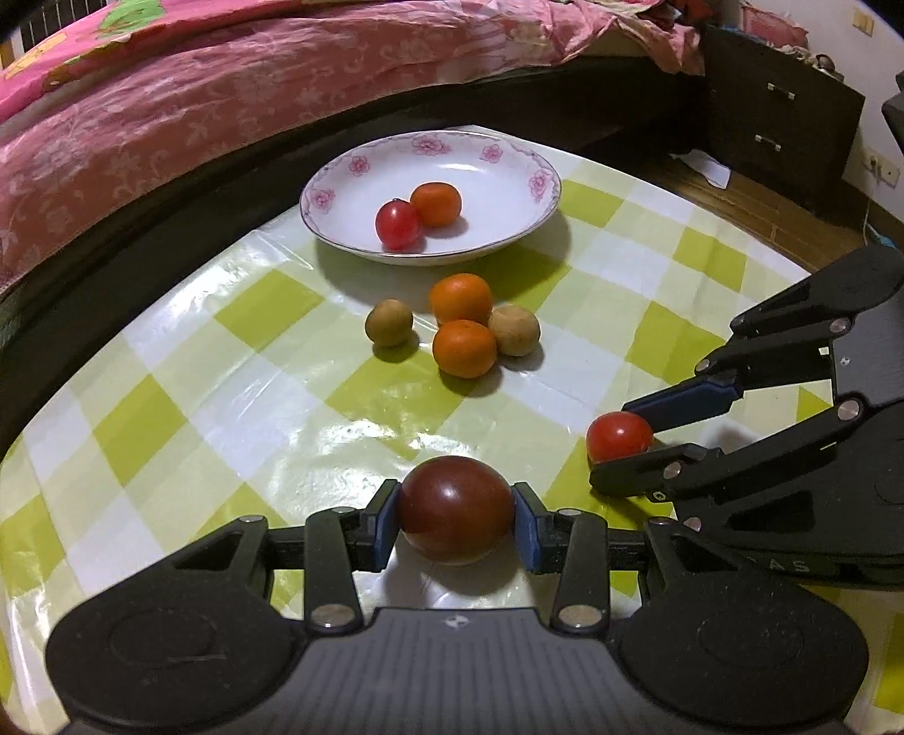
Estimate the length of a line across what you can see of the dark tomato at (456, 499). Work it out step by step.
Physical span ≈ 3.6 cm
Opposite edges: (452, 563), (460, 456)
Apparent span = √((460 − 452)² + (563 − 456)²) = 107 px
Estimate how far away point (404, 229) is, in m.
0.25
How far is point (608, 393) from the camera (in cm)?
20.1
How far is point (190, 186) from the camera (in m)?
0.24
